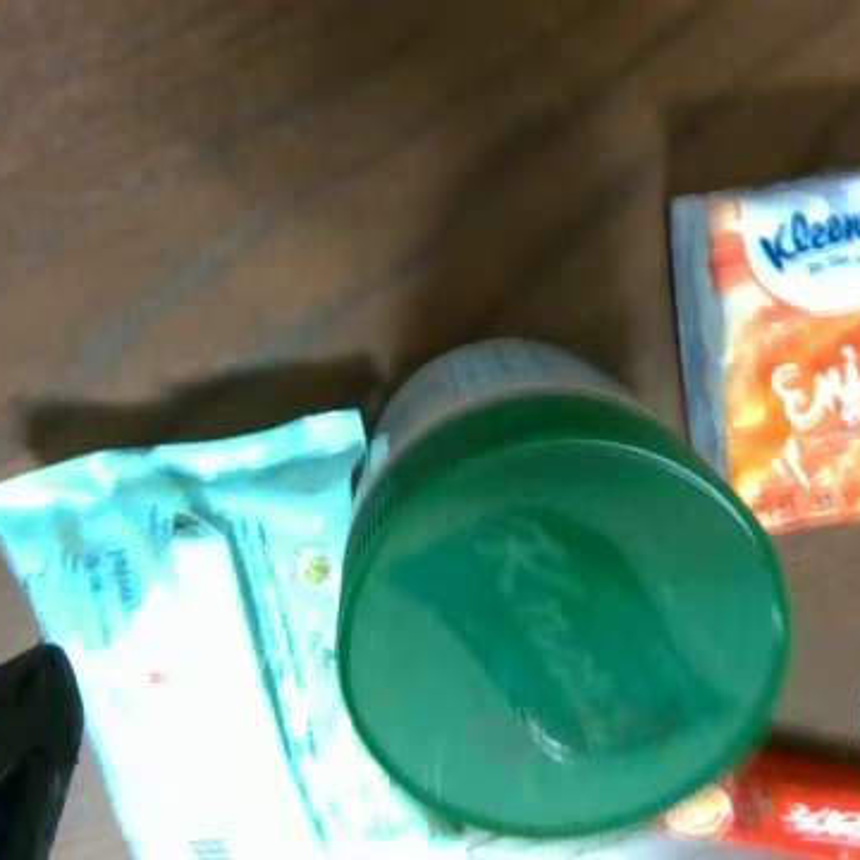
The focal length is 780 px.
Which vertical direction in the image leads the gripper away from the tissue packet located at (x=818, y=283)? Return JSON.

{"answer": "down"}

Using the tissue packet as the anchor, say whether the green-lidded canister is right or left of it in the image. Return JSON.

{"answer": "left"}

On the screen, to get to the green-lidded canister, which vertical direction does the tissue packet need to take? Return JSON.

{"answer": "down"}

